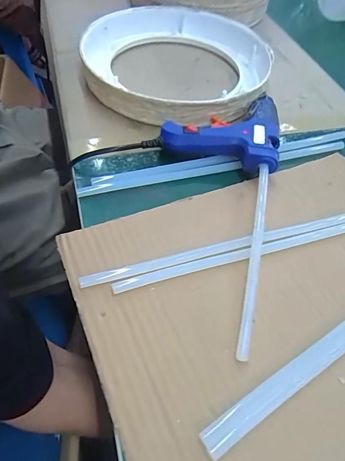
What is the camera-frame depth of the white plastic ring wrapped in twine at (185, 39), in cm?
40.5
